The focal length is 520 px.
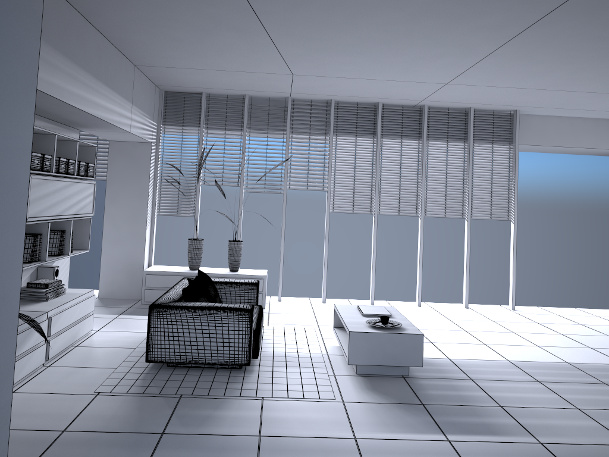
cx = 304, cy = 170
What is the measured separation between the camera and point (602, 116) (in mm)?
8357

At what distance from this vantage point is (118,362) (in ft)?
15.1

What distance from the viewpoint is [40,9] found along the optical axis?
1.64 m

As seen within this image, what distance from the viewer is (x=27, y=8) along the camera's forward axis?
1.55 metres

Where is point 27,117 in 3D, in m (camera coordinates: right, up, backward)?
(-0.84, 0.16, -1.58)

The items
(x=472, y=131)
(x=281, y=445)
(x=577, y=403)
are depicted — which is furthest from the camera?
(x=472, y=131)

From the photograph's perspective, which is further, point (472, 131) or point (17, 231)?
point (472, 131)

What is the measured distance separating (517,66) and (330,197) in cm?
337

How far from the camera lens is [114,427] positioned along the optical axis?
3.31m

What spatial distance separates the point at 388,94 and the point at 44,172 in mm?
4583

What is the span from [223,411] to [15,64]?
9.61 feet

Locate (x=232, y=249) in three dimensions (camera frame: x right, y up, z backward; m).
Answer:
(-1.01, -1.11, -7.36)

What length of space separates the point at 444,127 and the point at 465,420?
17.0ft

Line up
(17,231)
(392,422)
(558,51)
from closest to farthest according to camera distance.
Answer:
(17,231)
(392,422)
(558,51)

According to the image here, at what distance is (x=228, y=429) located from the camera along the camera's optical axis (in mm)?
3357

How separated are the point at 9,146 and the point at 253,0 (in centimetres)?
300

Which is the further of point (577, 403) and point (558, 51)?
point (558, 51)

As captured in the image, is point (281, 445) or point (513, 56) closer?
point (281, 445)

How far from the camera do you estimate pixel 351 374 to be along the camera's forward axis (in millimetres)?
4562

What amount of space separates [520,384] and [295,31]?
371 cm

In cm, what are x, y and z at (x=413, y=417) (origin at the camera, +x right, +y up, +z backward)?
(77, -174, -370)

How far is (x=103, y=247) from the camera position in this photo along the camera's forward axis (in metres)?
7.39

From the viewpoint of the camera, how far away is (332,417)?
11.9ft
